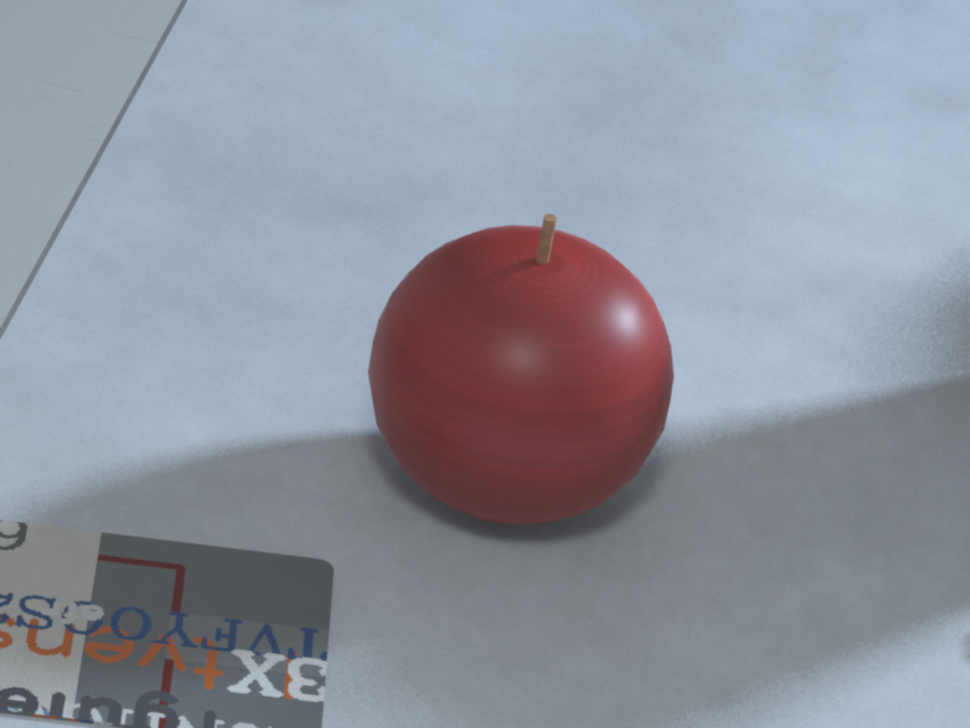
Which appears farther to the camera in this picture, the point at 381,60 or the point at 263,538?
the point at 381,60

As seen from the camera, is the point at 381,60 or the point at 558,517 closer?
the point at 558,517

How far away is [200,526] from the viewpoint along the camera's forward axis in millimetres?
730

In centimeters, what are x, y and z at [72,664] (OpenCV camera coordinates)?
(-7.7, 5.6, 69.1)

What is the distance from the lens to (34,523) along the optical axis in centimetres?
72.3

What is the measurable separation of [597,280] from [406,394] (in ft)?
0.141

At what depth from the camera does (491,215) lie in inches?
32.73

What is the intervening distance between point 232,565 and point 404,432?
4.2 centimetres

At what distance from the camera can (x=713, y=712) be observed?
707mm

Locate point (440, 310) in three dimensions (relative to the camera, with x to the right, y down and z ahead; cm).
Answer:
(-0.8, -1.0, 71.6)

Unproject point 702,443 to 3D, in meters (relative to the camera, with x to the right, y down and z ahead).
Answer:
(0.045, 0.017, 0.775)

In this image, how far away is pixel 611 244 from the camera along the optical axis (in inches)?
32.64

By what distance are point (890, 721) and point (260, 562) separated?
12.5 cm

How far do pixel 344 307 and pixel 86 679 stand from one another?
135 millimetres

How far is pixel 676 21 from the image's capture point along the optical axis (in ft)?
2.989

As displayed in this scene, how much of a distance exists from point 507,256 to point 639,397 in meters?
0.037

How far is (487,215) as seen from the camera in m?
0.831

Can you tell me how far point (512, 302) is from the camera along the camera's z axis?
2.337 ft

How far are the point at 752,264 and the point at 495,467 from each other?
0.448 feet

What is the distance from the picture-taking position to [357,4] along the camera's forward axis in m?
0.896
